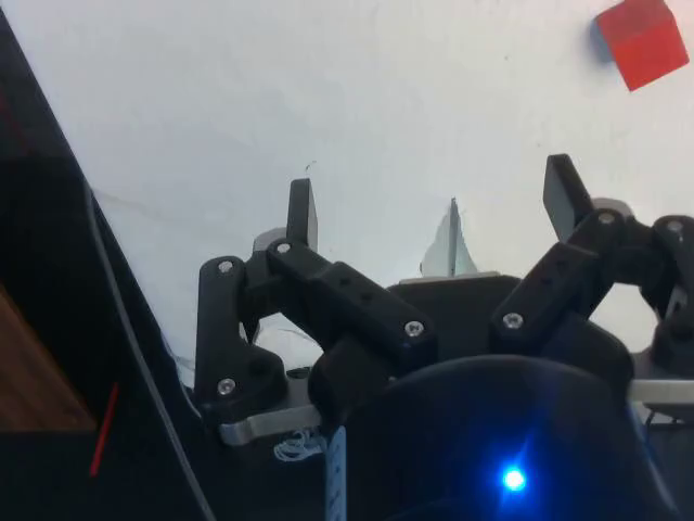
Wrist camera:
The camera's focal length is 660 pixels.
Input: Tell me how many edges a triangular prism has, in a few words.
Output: Nine edges
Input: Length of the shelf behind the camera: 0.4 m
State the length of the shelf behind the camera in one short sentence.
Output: The shelf behind the camera is 0.4 m long.
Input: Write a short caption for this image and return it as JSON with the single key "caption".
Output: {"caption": "An open black gripper above a white surface with a red cube"}
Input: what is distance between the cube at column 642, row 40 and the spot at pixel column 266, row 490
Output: I get 90.0 cm.
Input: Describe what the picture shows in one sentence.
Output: A black robotic gripper with its fingers open and a glowing blue light is seen over a white surface, with a red cube near the top right corner.
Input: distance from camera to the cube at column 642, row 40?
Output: Roughly 50.6 cm from the viewpoint.
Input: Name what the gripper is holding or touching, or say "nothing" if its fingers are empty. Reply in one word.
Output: Nothing
